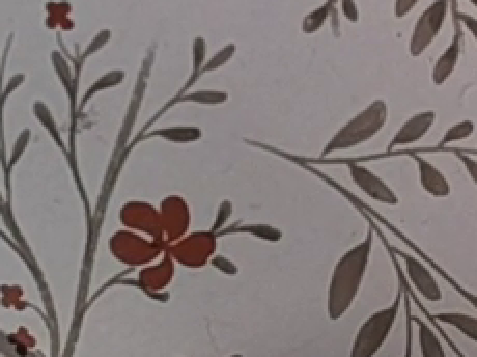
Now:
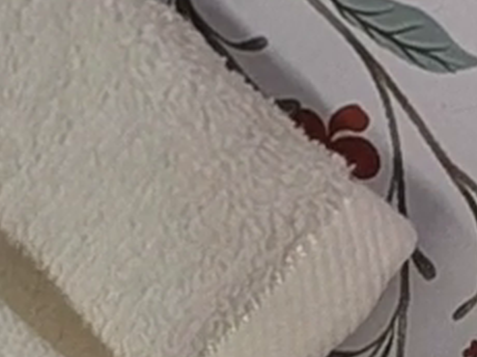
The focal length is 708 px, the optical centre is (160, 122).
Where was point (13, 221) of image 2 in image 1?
out of view
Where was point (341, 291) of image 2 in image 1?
out of view
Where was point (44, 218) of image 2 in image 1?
out of view
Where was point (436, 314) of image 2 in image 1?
out of view
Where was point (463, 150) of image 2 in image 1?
out of view
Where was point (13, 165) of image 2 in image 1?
out of view
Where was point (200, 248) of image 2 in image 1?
out of view
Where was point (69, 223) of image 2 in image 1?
out of view
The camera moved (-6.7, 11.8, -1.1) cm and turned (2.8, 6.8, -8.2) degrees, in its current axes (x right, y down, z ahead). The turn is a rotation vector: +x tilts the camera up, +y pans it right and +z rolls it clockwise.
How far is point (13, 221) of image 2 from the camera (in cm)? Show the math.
In image 1: out of view, so can't triangulate
Depth by eye ≈ 10.2 cm
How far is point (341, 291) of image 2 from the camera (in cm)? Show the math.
In image 1: out of view, so can't triangulate
Depth by eye ≈ 9.8 cm
